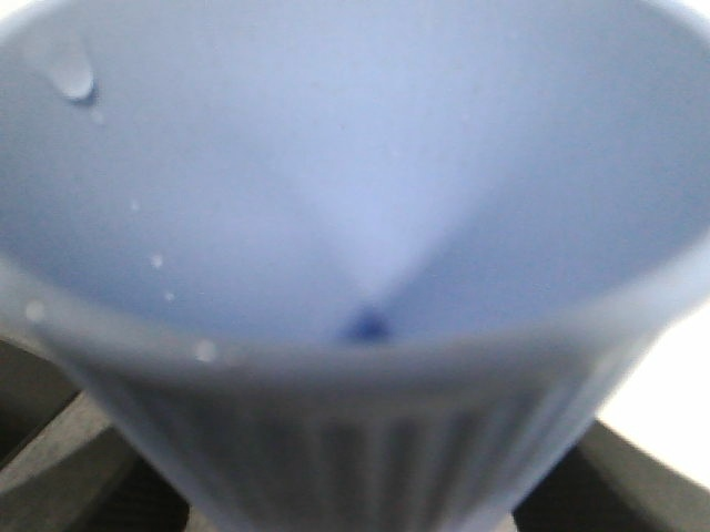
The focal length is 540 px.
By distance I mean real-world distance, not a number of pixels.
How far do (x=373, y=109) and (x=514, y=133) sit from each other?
0.019 meters

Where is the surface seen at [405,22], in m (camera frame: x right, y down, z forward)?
(0.006, -0.028, 0.066)

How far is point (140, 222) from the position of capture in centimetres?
7.2

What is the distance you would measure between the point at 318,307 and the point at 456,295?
0.028 meters

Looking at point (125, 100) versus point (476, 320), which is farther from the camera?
point (476, 320)

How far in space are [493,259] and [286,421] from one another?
0.133 feet

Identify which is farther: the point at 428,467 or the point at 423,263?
the point at 423,263

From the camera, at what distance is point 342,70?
0.070 meters

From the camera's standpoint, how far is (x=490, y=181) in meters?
0.075

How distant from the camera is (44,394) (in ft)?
1.116

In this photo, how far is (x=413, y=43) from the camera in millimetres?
67

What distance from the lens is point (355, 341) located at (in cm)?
11.4

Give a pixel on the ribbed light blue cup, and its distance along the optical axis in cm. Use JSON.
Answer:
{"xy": [355, 200], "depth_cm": 8.4}

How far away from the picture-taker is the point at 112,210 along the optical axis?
0.222 ft

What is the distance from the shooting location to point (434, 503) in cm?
7.2

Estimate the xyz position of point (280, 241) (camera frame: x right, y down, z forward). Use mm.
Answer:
(-12, -2, 90)

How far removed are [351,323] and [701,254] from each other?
0.218ft

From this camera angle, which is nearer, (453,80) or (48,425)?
(453,80)
